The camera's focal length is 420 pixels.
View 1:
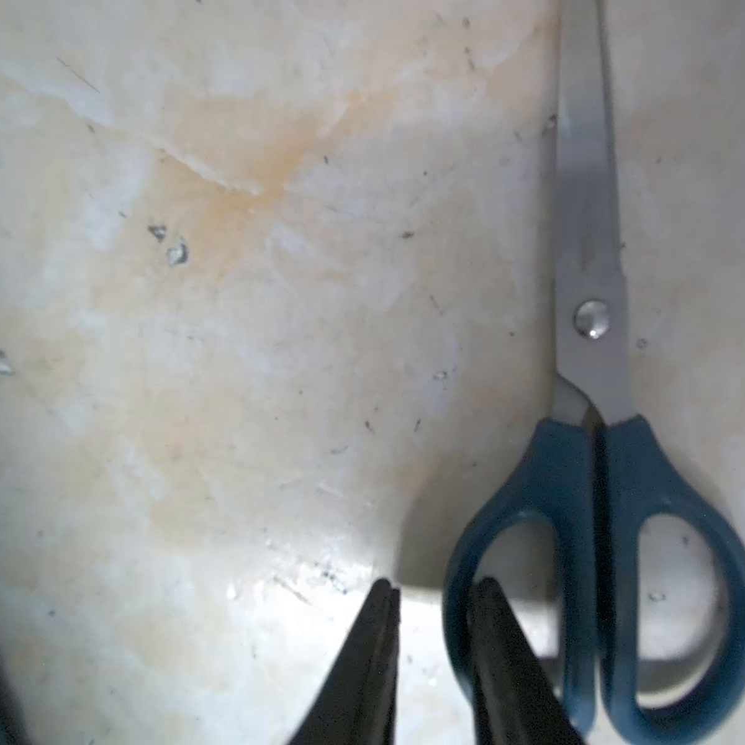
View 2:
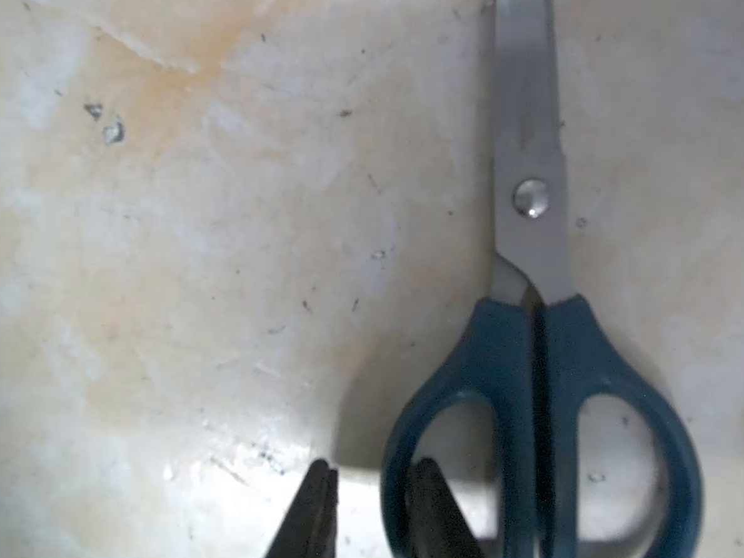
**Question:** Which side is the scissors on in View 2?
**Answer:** right

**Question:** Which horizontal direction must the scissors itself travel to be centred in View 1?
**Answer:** left

